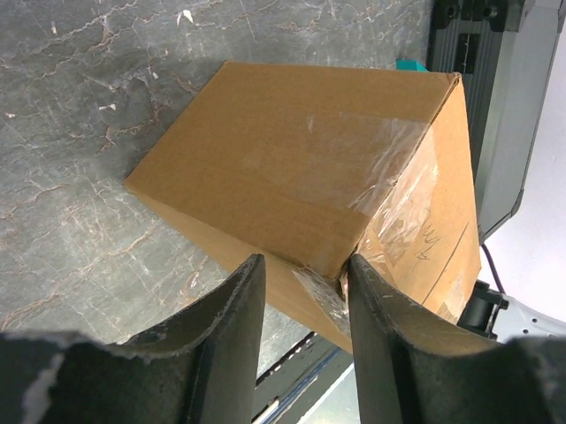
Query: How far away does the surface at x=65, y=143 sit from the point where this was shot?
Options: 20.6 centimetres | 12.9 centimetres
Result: 20.6 centimetres
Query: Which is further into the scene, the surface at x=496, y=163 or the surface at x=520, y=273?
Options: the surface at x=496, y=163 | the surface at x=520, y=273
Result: the surface at x=520, y=273
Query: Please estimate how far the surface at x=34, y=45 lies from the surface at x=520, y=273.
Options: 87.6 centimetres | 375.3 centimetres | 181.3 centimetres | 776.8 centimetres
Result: 87.6 centimetres
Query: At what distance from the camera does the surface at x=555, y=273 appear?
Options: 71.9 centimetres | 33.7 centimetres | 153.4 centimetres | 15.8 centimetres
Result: 71.9 centimetres
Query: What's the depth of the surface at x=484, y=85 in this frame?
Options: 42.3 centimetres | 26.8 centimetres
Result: 42.3 centimetres
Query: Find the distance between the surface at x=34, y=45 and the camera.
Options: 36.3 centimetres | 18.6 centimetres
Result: 18.6 centimetres
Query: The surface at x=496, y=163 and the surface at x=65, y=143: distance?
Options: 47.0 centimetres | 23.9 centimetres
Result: 47.0 centimetres
